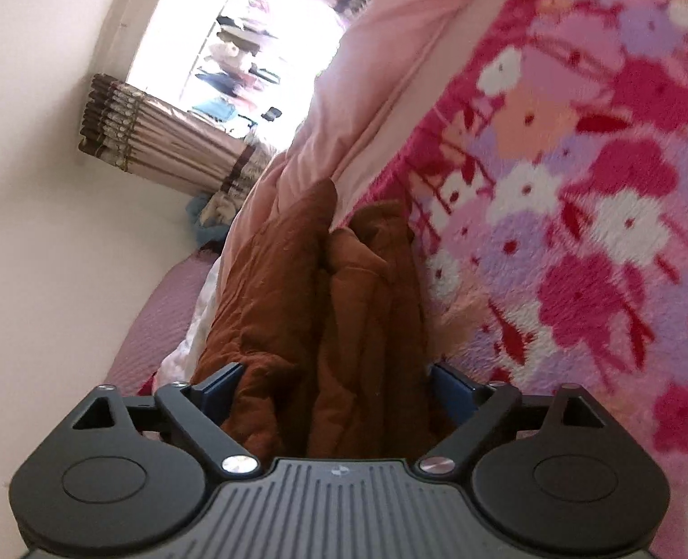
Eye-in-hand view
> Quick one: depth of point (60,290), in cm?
166.1 centimeters.
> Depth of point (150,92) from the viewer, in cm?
211.8 centimeters.
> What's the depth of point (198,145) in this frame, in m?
2.191 meters.
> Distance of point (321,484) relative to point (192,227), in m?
2.961 meters.
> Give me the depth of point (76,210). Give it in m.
2.027 meters.
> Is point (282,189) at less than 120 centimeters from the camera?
Yes.
